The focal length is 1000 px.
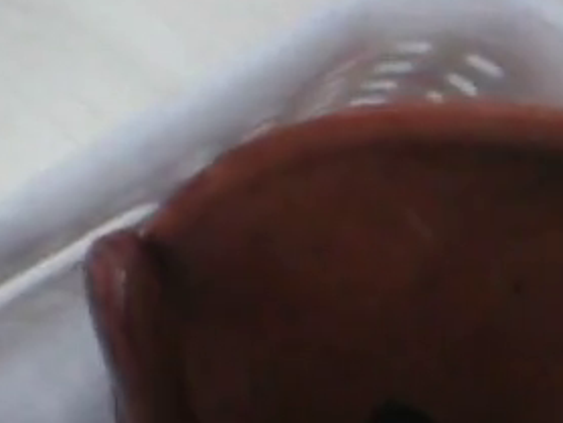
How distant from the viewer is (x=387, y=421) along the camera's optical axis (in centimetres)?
11.4

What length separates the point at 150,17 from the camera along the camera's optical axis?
0.628ft

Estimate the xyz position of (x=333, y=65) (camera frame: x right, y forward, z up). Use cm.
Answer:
(1.0, 19.6, 2.8)

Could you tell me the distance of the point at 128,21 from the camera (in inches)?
7.51

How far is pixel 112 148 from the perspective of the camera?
0.617 ft

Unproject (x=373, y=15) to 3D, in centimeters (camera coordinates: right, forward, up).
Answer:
(1.7, 19.7, 3.8)

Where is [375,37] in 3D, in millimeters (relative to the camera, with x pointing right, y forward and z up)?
(18, 197, 34)

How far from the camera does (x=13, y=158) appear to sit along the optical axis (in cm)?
18.6

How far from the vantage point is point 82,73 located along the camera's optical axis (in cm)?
18.9

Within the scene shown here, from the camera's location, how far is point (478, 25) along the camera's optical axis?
200mm

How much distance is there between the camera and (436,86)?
0.656ft

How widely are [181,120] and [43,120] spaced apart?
26mm

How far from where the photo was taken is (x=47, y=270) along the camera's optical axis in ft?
0.607
